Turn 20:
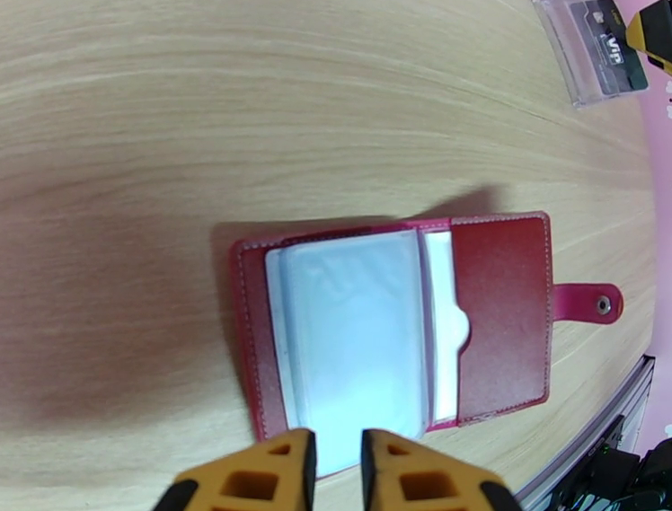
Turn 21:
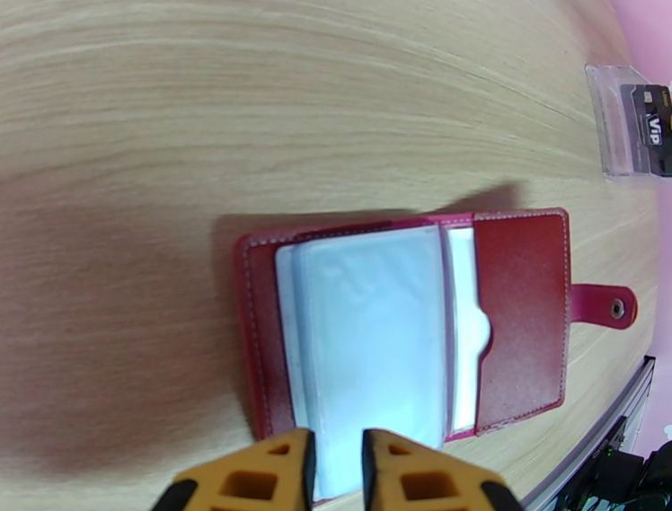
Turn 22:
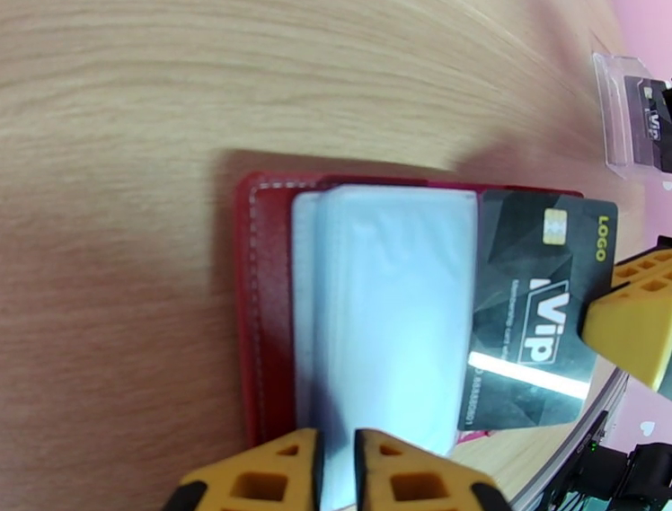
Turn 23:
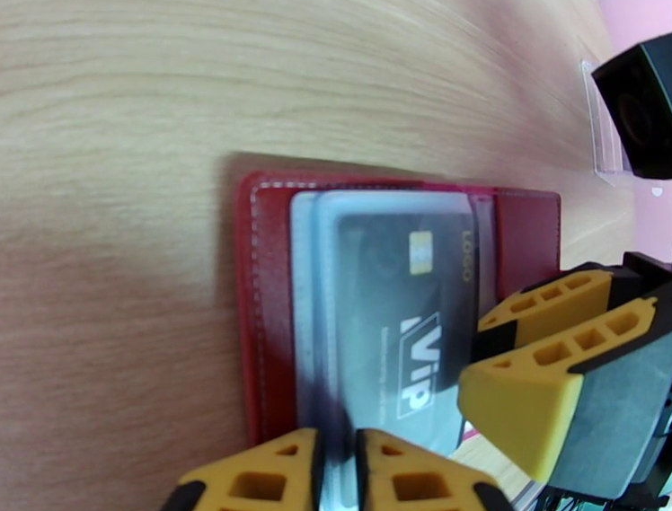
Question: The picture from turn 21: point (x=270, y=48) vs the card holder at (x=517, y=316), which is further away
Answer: the card holder at (x=517, y=316)

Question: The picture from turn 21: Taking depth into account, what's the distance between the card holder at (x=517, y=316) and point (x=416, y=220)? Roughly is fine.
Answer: 67 millimetres

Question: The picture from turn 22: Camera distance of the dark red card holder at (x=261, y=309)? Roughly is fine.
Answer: 80 millimetres

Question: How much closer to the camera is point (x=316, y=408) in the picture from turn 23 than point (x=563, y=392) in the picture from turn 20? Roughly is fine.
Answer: 162 millimetres

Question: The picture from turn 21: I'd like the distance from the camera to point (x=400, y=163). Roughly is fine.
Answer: 141 millimetres

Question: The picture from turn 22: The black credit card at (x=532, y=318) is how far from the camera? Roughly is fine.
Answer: 113 millimetres

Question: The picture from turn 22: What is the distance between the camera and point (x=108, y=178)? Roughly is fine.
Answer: 64 millimetres

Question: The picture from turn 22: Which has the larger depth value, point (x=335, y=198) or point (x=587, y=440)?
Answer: point (x=587, y=440)

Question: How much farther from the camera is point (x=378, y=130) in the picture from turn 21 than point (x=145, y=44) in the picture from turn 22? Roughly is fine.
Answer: 72 millimetres

